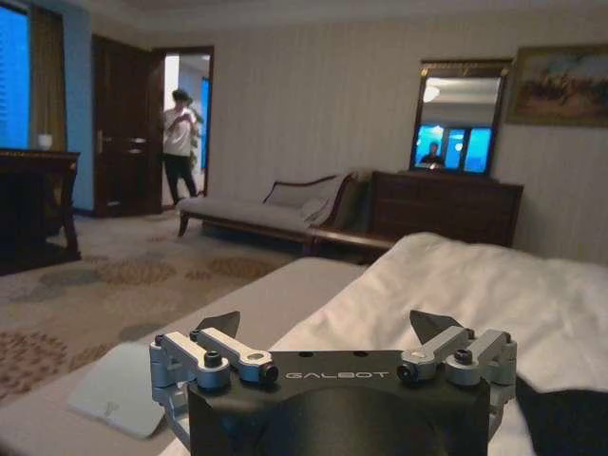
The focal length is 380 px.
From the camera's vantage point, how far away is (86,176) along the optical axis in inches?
163.92

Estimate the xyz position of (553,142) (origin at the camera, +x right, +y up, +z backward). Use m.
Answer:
(2.044, 0.747, -3.087)

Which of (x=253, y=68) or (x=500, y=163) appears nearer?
(x=500, y=163)

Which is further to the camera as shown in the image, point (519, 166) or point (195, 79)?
point (195, 79)

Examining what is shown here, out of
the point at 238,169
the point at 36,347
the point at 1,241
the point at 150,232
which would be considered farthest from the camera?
the point at 238,169

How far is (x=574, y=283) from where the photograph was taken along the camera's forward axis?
1.129 m

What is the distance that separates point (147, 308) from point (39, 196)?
146.7cm

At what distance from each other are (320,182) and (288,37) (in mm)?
1546

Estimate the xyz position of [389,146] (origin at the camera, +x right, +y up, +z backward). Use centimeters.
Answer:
(80.3, 83.2, -361.3)

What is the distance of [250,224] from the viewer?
11.406ft

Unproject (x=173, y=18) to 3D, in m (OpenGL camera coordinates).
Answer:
(-1.571, 2.532, -4.385)

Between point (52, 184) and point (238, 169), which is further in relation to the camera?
point (238, 169)

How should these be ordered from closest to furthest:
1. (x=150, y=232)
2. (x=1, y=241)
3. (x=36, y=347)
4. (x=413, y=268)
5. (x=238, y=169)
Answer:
(x=413, y=268) < (x=36, y=347) < (x=1, y=241) < (x=150, y=232) < (x=238, y=169)

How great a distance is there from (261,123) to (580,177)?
3027 millimetres

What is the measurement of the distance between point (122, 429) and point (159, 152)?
4.617m

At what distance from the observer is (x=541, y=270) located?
1.247m

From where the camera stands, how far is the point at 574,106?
299.6cm

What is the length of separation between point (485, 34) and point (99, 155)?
13.214 feet

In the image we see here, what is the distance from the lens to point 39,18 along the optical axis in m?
3.970

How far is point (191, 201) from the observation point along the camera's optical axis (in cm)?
377.4

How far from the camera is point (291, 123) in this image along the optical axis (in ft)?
13.055

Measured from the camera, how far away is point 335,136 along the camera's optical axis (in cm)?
381.1

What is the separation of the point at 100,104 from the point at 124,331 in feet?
10.428
